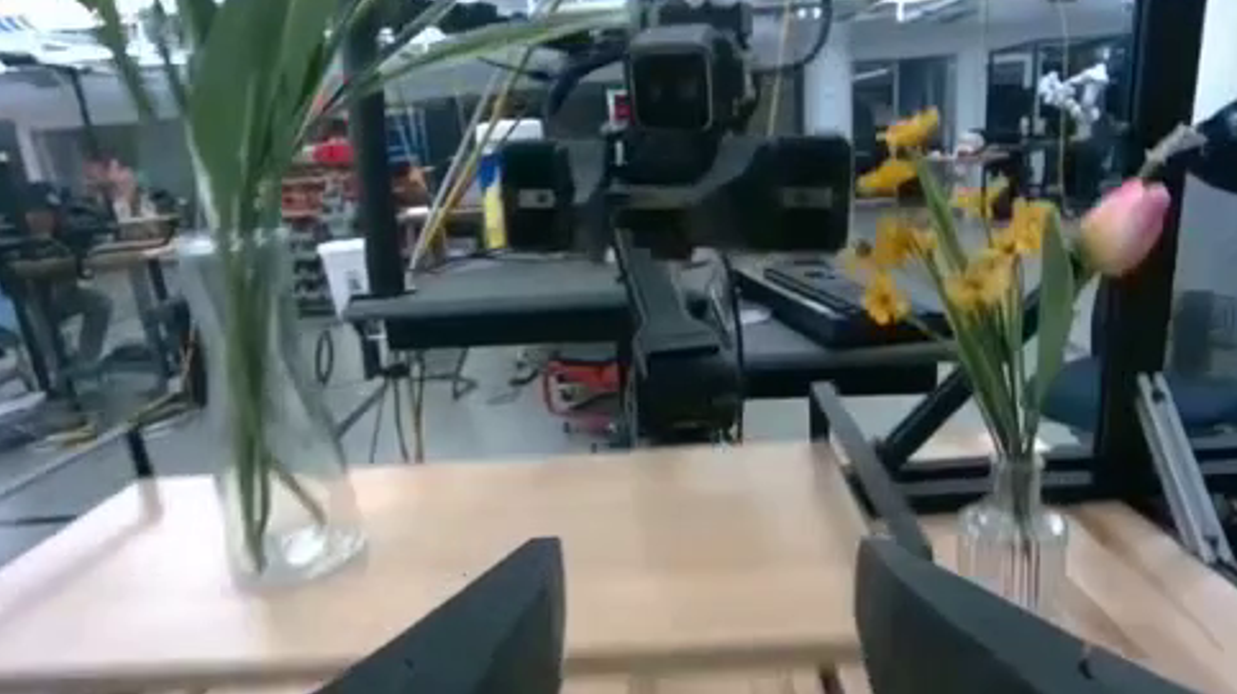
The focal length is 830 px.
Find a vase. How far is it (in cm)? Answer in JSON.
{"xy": [298, 539], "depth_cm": 35.8}
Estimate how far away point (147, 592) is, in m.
0.355
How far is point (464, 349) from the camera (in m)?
1.088
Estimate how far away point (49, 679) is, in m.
0.299
